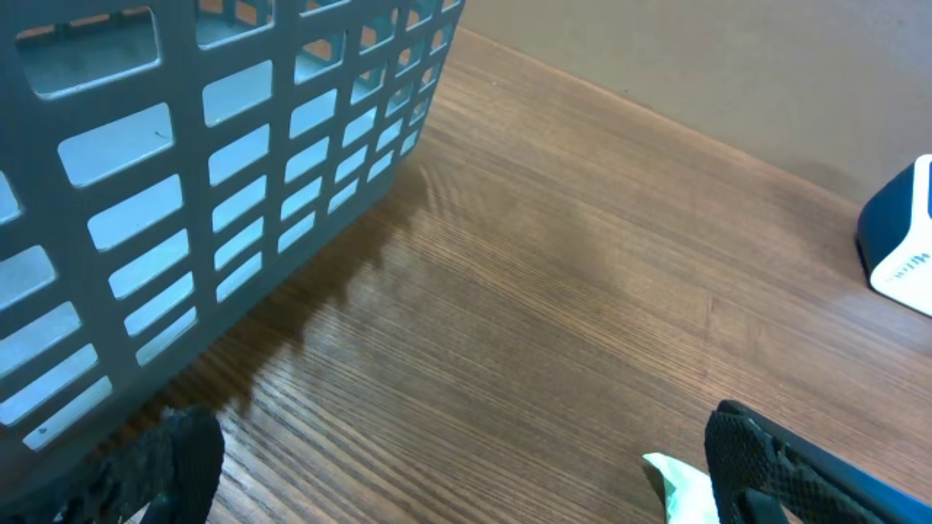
Quick sanity check: is the basket at (153, 80) closer than 5 in to the end effector tips? Answer yes or no.
Answer: yes
